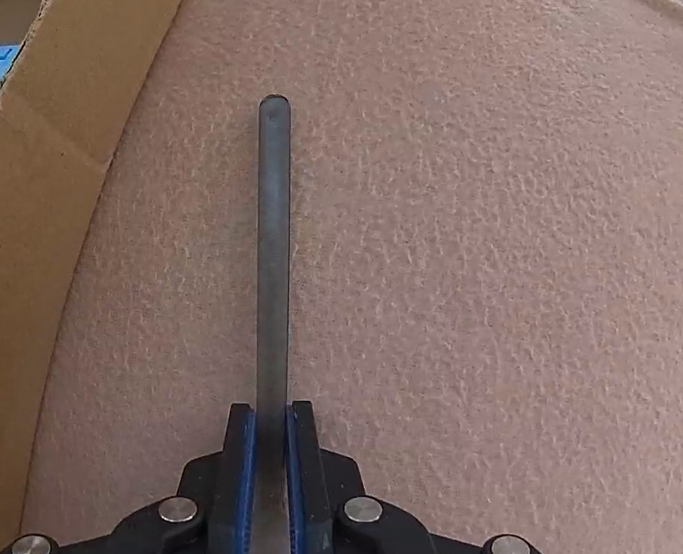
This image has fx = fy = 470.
> What is the distance between the camera and point (78, 224)?
Options: 0.124 m | 0.063 m
0.124 m
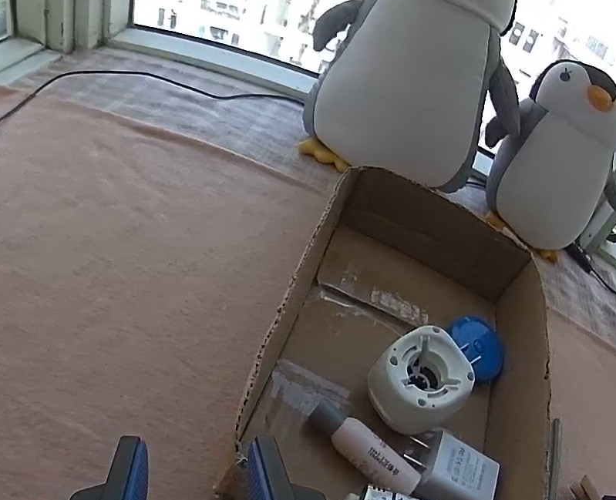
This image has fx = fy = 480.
> What is the distance between the camera and point (247, 209)?
Options: 0.381 m | 0.210 m
0.381 m
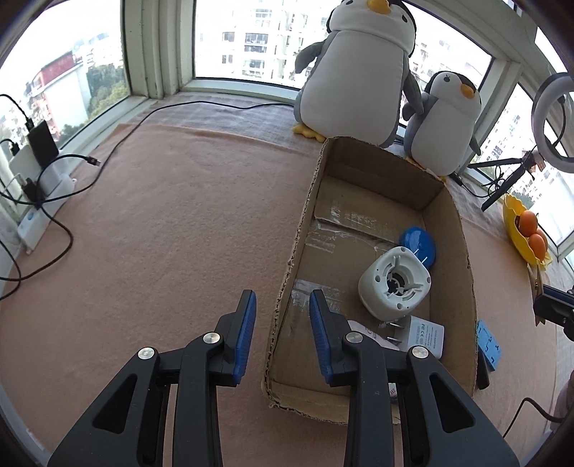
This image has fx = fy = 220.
> What is the distance between the camera and point (395, 220)?
Options: 0.137 m | 0.248 m | 0.075 m | 0.041 m
0.248 m
